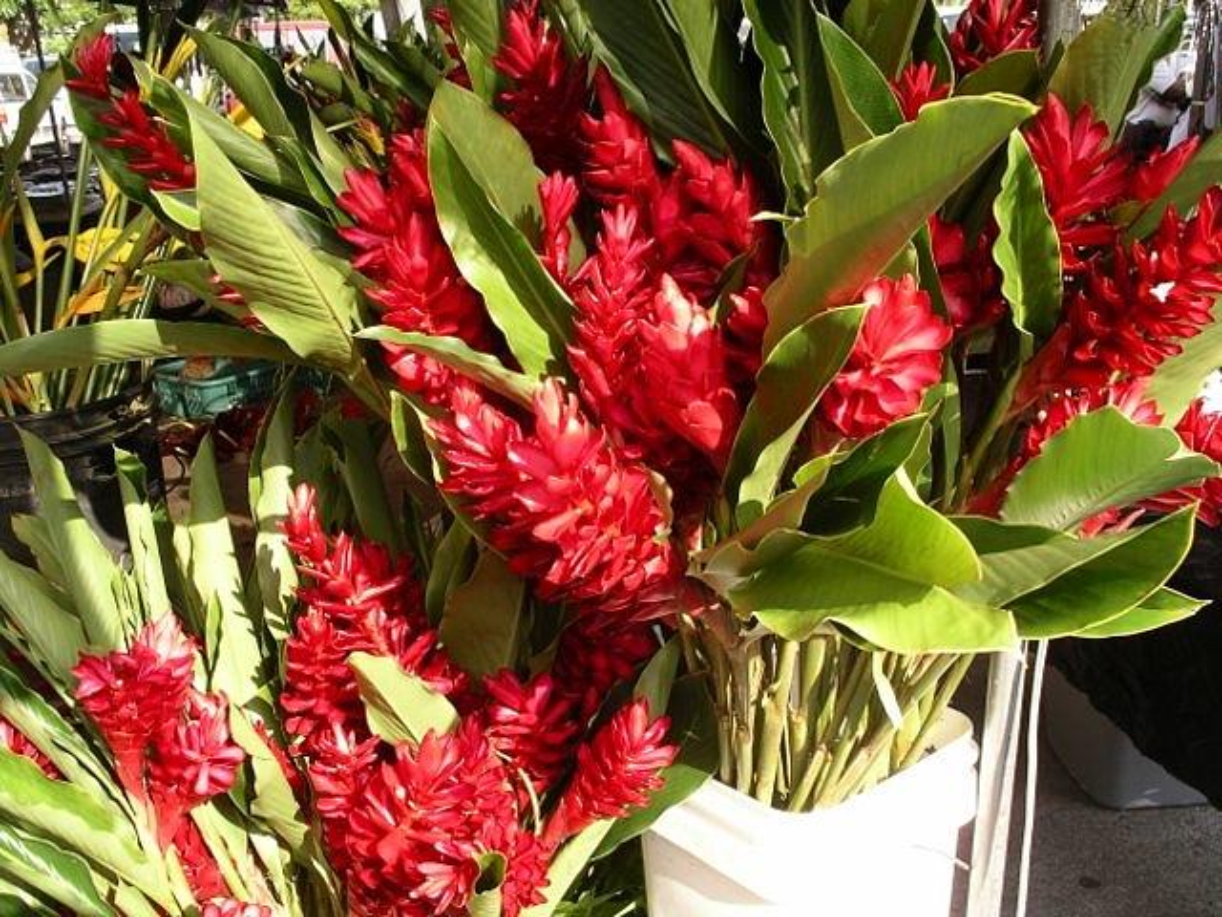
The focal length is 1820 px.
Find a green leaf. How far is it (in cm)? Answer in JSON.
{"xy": [883, 203], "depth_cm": 126.3}
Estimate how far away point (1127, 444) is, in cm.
134.4
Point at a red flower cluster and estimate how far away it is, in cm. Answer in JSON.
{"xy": [411, 262], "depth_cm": 143.1}
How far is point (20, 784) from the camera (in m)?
1.668
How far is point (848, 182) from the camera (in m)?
1.266
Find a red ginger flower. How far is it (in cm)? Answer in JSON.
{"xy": [560, 501], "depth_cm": 130.3}
